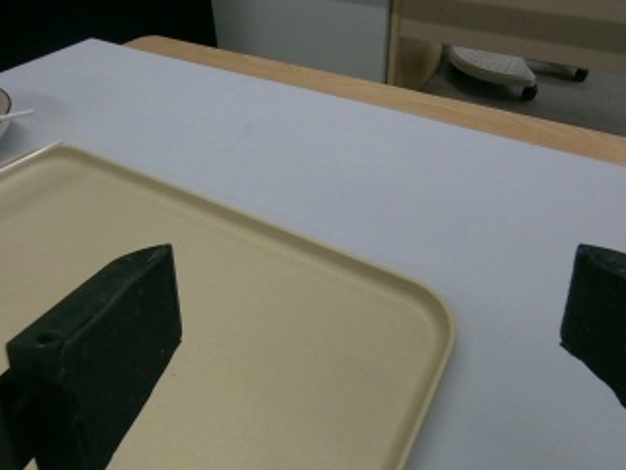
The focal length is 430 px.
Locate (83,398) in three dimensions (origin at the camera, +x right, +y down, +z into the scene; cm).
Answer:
(-3.2, 2.3, 6.1)

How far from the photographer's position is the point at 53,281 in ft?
0.90

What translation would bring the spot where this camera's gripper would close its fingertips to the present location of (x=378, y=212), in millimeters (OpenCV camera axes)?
(34, -23, 197)

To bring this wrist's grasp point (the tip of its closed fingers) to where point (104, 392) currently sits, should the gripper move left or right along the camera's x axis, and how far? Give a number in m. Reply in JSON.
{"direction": "left", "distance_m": 0.046}

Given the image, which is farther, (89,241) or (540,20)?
(540,20)

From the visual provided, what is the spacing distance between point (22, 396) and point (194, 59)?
0.58m

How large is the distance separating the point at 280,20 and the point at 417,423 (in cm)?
153.2

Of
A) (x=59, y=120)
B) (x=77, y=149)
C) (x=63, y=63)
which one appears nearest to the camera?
(x=77, y=149)

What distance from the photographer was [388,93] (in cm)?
48.3

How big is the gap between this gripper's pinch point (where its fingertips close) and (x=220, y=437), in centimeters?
13.4

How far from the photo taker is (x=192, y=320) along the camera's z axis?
246mm

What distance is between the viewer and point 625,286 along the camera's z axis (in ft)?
0.26

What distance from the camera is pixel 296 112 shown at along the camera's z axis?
1.396ft

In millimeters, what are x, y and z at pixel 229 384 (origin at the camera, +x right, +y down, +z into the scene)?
(-41, 75, 216)

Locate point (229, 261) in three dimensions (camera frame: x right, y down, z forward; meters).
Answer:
(-0.053, 0.017, 0.278)

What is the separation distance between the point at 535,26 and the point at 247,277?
1.23 m

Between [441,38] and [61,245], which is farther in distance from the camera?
[441,38]

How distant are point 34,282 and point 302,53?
1420mm

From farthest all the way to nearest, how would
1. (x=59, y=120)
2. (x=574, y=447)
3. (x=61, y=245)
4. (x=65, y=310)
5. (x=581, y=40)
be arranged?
1. (x=581, y=40)
2. (x=59, y=120)
3. (x=61, y=245)
4. (x=574, y=447)
5. (x=65, y=310)

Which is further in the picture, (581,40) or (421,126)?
(581,40)

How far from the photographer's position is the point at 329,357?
0.22m

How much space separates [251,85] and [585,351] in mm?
452

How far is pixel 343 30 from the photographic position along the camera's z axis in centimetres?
139.6

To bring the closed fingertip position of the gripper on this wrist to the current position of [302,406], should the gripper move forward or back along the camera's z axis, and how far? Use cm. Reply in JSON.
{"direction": "forward", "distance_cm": 9.4}

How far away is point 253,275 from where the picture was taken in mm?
268

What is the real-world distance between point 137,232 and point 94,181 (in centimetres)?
8.1

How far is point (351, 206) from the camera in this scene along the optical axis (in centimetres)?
31.6
